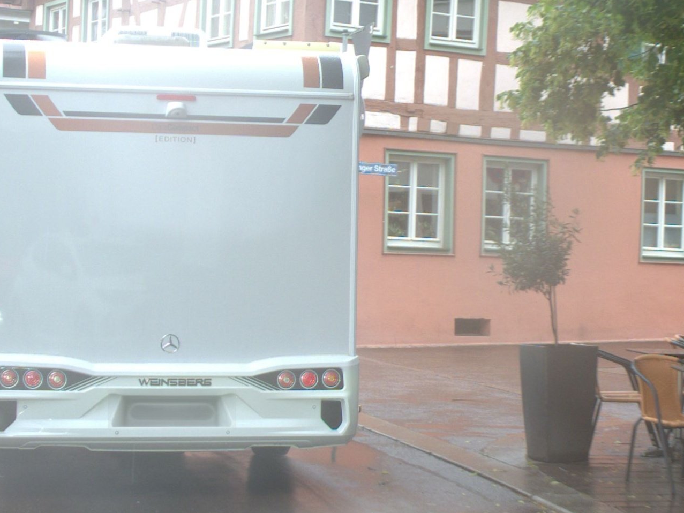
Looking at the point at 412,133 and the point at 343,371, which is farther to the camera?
the point at 412,133

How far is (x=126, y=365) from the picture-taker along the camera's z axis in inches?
401

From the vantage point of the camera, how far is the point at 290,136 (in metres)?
10.4

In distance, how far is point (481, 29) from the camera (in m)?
27.2

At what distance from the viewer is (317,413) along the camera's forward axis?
34.1ft

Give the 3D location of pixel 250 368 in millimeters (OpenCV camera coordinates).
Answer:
(-513, 625, 10355)

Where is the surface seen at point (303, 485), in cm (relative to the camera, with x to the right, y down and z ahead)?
(-22, 132, 1064)

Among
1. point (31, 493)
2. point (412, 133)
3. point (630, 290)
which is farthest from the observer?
point (630, 290)

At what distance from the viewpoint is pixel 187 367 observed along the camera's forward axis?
10267 millimetres

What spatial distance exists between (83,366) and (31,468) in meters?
0.62

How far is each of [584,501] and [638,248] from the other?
1526 cm

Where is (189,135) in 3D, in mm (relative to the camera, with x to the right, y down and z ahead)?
(-856, -673, 10264)

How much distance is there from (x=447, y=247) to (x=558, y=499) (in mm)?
13292

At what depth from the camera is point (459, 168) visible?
78.6 ft

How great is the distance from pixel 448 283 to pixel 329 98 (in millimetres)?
13373

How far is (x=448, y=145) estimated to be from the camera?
23.7m

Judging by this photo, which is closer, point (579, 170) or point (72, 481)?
point (72, 481)

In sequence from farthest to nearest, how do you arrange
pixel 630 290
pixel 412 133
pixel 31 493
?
1. pixel 630 290
2. pixel 412 133
3. pixel 31 493

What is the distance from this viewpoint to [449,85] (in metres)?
23.8

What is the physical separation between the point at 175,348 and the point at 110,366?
376 millimetres

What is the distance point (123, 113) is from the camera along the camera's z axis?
1018cm

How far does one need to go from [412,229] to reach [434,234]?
328 mm

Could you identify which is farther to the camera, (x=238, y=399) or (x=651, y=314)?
(x=651, y=314)
